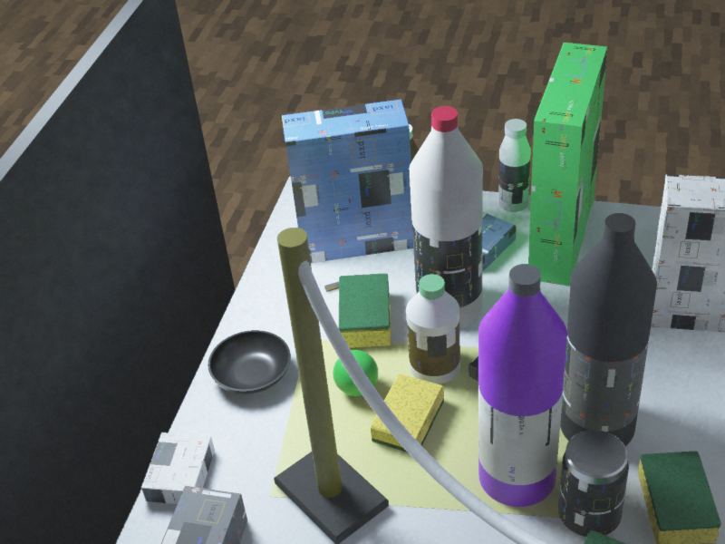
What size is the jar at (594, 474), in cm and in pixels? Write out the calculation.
Actual size ≈ 11.0 cm
Endpoints: (589, 530), (598, 430)
Size in pixels = sqrt((598 - 589)^2 + (530 - 430)^2) = 100 px
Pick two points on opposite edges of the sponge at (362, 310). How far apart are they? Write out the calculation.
Actual size ≈ 6.5 cm
Endpoints: (339, 311), (389, 309)
Size in pixels = sqrt((389 - 339)^2 + (311 - 309)^2) = 50 px
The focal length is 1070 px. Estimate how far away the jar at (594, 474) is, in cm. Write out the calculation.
Distance = focal length * actual size / size in pixels = 1070 * 11.0 / 100 = 117.7 cm
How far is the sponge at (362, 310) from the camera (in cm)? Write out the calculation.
Distance = focal length * actual size / size in pixels = 1070 * 6.5 / 50 = 139.1 cm
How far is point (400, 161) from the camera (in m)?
1.44
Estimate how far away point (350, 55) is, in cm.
338.2
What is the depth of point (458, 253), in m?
1.32
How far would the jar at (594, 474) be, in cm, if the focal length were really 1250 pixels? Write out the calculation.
Distance = focal length * actual size / size in pixels = 1250 * 11.0 / 100 = 137.5 cm
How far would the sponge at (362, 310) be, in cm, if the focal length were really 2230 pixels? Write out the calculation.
Distance = focal length * actual size / size in pixels = 2230 * 6.5 / 50 = 289.9 cm
